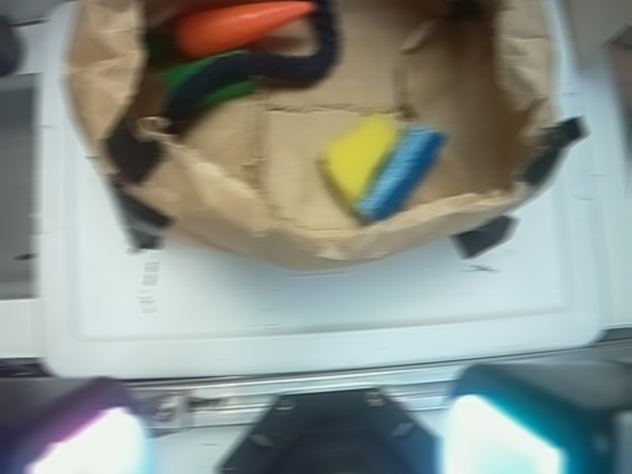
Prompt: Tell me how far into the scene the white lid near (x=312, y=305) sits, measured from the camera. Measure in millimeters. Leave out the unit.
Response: 289

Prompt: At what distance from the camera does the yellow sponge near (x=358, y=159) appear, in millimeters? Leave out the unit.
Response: 282

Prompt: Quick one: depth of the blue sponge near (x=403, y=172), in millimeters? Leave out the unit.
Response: 270

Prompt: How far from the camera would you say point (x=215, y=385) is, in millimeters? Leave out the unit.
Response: 277

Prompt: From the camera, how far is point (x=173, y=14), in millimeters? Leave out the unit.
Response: 293

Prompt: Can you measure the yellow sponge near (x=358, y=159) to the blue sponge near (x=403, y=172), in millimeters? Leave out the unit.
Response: 32

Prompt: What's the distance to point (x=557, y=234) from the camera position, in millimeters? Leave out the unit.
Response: 310

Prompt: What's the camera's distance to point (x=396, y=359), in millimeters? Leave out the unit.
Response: 287

